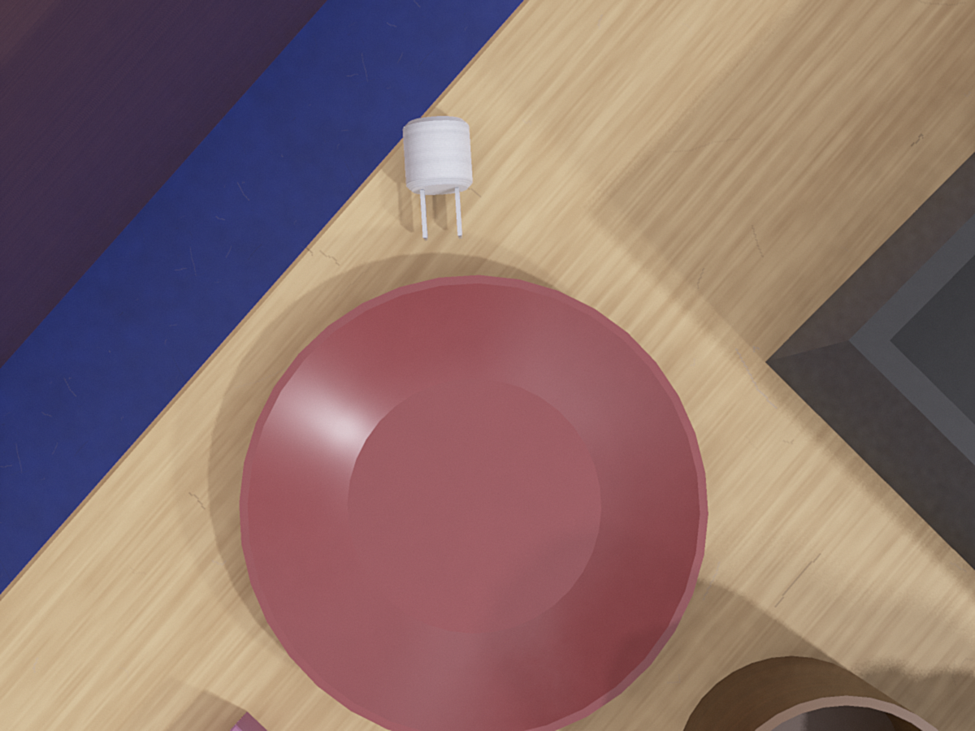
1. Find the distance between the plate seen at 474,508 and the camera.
51.0 centimetres
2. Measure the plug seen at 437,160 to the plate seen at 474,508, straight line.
12.8 centimetres
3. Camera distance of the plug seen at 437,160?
49.5 centimetres
